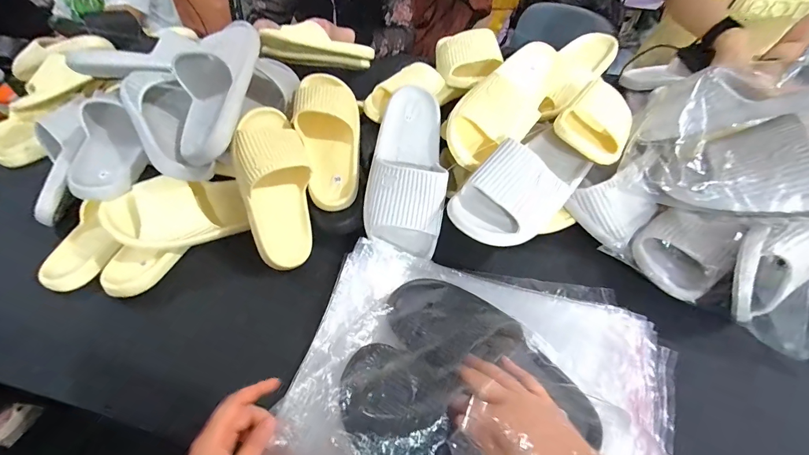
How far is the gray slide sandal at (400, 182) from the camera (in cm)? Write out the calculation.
Endpoints: (422, 88), (396, 247)
Physical size: about 23.6 cm
Apparent size = sqrt((422 - 396)^2 + (247 - 88)^2) = 161 px
Focal length: about 360 px
Distance = focal length * physical size / apparent size = 360 * 23.6 / 161 = 52.8 cm
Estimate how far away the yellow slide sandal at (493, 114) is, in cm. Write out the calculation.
Endpoints: (447, 147), (556, 56)
Physical size: about 21.2 cm
Apparent size = sqrt((556 - 447)^2 + (147 - 56)^2) = 142 px
Distance = focal length * physical size / apparent size = 360 * 21.2 / 142 = 53.7 cm
